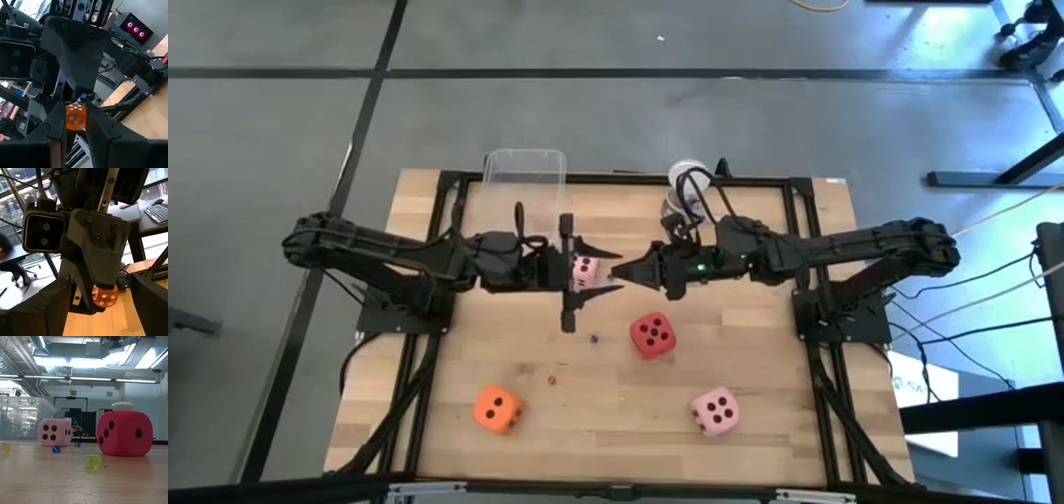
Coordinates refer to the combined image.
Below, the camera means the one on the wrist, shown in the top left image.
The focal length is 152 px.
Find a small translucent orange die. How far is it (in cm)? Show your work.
Pixel: (75, 116)
Edges: (76, 103), (76, 130)
Apparent span = 130 − 103 = 27 px
Physical span ≈ 1.8 cm
Distance = focal length × physical span ÷ apparent span = 152 × 1.8 ÷ 27 = 10.1 cm
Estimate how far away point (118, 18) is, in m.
2.395
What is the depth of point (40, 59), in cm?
17.2
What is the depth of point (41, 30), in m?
0.176
